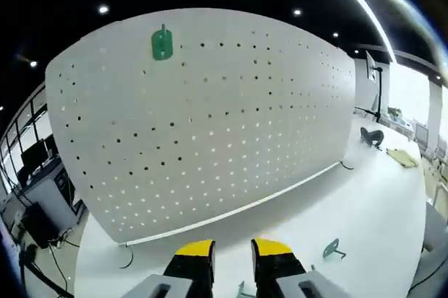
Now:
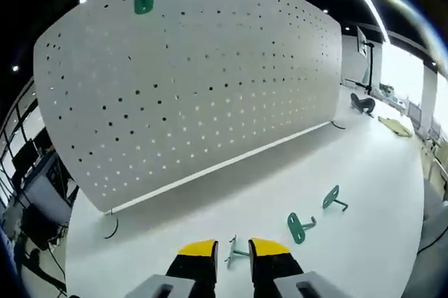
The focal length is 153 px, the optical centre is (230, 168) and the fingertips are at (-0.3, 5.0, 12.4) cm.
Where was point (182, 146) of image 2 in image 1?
[196, 185]
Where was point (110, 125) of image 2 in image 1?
[124, 159]
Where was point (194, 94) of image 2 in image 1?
[209, 135]
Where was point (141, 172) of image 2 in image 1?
[153, 206]
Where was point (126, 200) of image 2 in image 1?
[140, 235]
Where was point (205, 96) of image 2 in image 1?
[220, 139]
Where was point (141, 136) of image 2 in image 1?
[155, 172]
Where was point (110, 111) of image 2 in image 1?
[124, 145]
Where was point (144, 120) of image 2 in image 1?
[159, 157]
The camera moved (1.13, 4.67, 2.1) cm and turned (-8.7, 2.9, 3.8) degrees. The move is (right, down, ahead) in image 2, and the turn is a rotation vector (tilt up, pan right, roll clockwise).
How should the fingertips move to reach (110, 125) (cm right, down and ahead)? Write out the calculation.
Same point in image 1: (124, 159)
Lens distortion: too large to triangulate
Estimated depth ≈ 15.6 cm
Right of the camera ≈ -16.6 cm
Down from the camera ≈ -6.0 cm
From the fingertips = (right, down, depth) - fingertips = (-16.6, -6.0, 15.6) - (-0.3, 5.0, 12.4) = (-16.3, -11.0, 3.2) cm
Between the fingers? no
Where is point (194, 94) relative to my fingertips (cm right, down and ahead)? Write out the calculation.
Same point in image 1: (209, 135)
Lens distortion: too large to triangulate
Estimated depth ≈ 19.7 cm
Right of the camera ≈ -5.3 cm
Down from the camera ≈ -10.7 cm
From the fingertips = (right, down, depth) - fingertips = (-5.3, -10.7, 19.7) - (-0.3, 5.0, 12.4) = (-5.0, -15.7, 7.3) cm
Between the fingers? no
